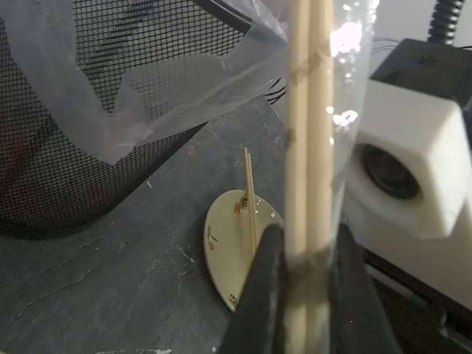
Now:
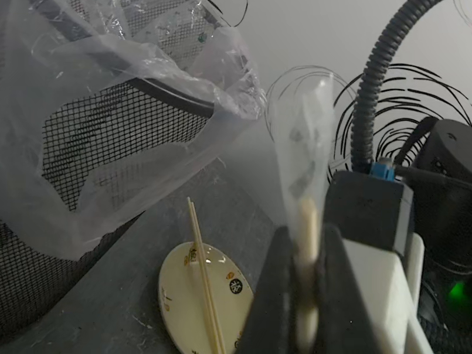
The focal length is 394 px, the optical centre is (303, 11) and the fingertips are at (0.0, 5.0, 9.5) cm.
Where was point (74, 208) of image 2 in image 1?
[110, 110]
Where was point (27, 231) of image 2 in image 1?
[65, 123]
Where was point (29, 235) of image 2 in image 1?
[68, 127]
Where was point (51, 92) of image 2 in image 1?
out of view
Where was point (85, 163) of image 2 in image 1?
[122, 63]
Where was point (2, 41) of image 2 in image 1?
out of view
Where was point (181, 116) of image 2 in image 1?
[217, 26]
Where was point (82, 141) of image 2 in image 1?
[119, 39]
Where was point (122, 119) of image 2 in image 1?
[159, 20]
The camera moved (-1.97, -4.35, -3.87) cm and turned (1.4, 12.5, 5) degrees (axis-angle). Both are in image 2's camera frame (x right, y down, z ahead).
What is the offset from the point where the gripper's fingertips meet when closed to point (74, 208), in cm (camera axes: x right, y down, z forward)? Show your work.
In image 1: (110, 110)
Lens distortion: small
With the camera's turn undone = (110, 110) rotated by (-1.4, -12.5, -5) degrees = (-1, 159)
Shift in x = -1 - 74 = -75 px
Pixels from centre = -1 - 303 = -304 px
Depth = (focal length · move right - pixels from centre · move ahead) / shift = (394 · (-1.97) - (-304) · (-3.87)) / (-75) = (-776.18 - 1176.48) / (-75) = -1952.66 / (-75) = 26.0 cm
Right of the camera ≈ -15.1 cm
Down from the camera ≈ 12.3 cm
From the fingertips = (right, down, depth) - fingertips = (-15.1, 12.3, 26.0) - (0.0, 5.0, 9.5) = (-15.1, 7.3, 16.5) cm
Between the fingers? no
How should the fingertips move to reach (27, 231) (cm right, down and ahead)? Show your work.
In image 1: (65, 123)
Lens distortion: small
With the camera's turn undone = (65, 123) rotated by (-1.4, -12.5, -5) degrees = (-61, 183)
Shift in x = -61 - 27 = -88 px
Pixels from centre = -61 - 303 = -364 px
Depth = (focal length · move right - pixels from centre · move ahead) / shift = (394 · (-1.97) - (-364) · (-3.87)) / (-88) = (-776.18 - 1408.68) / (-88) = -2184.86 / (-88) = 24.8 cm
Right of the camera ≈ -17.4 cm
Down from the camera ≈ 13.0 cm
From the fingertips = (right, down, depth) - fingertips = (-17.4, 13.0, 24.8) - (0.0, 5.0, 9.5) = (-17.4, 8.0, 15.3) cm
Between the fingers? no
